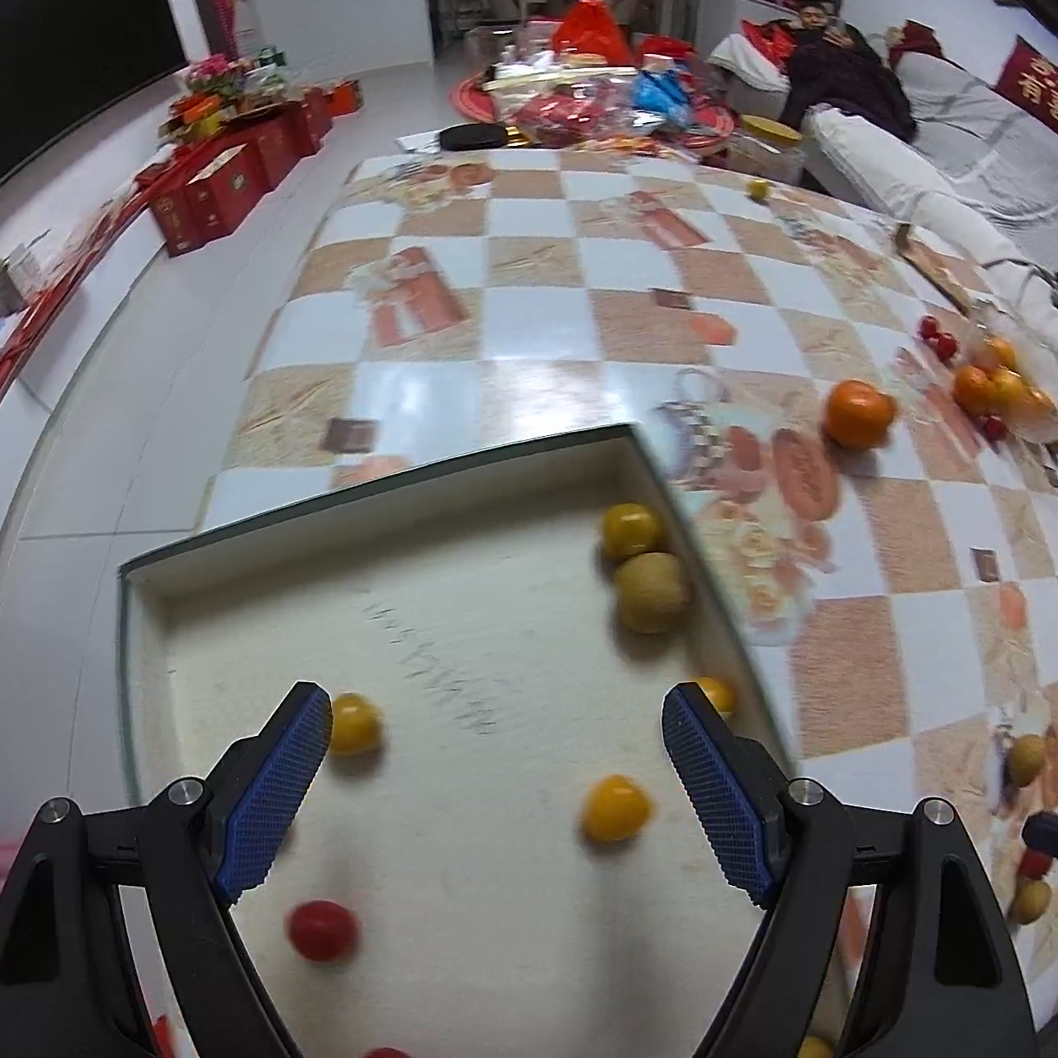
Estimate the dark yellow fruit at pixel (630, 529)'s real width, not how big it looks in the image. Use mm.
23 mm

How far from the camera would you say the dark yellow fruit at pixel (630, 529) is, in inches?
6.9 in

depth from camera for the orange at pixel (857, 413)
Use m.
0.194 m

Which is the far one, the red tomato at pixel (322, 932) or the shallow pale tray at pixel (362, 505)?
The shallow pale tray

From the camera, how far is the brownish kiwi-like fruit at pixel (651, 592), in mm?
164 mm

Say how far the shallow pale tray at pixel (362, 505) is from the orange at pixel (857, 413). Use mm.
229 mm

